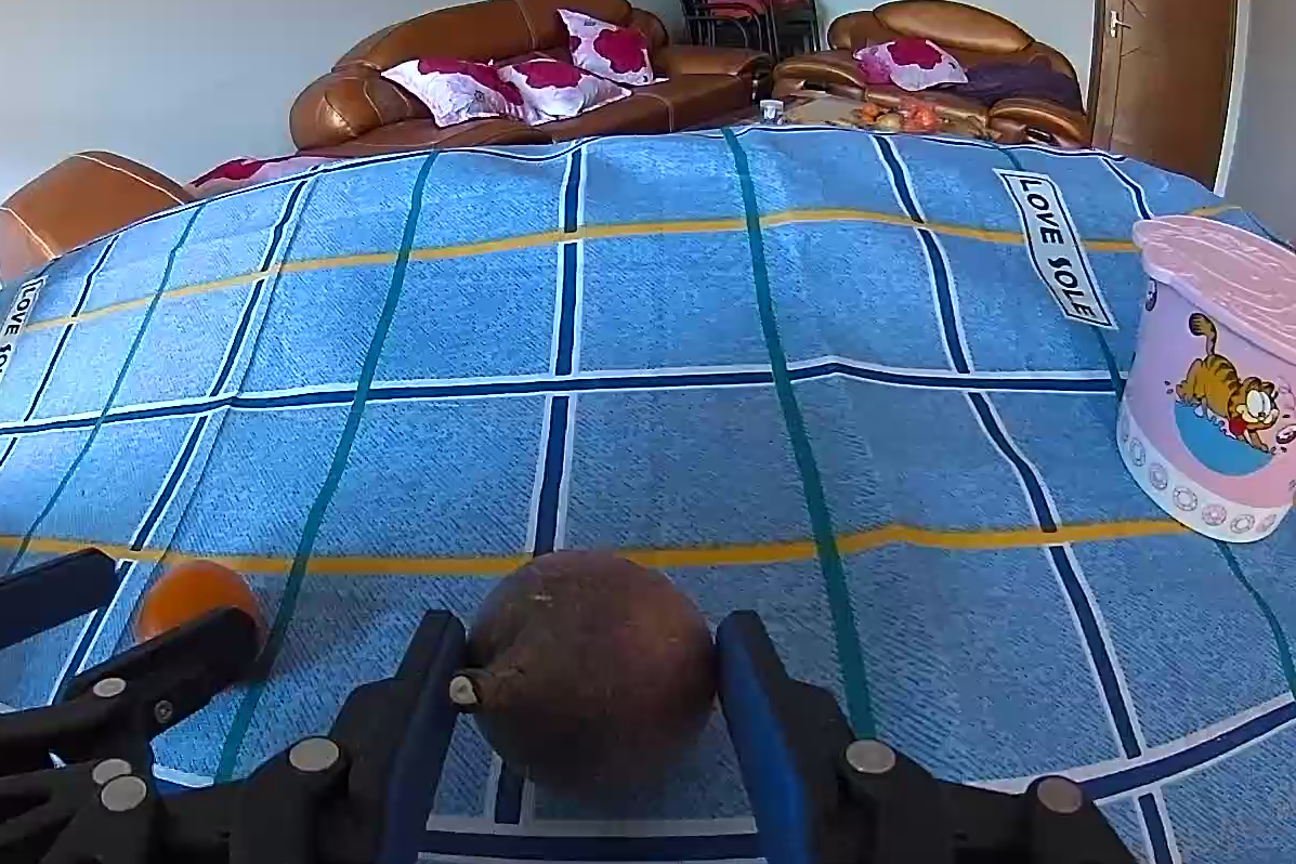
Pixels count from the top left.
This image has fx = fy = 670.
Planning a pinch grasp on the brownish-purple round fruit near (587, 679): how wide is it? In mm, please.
43 mm

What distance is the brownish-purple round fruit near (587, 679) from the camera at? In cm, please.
10.2 cm

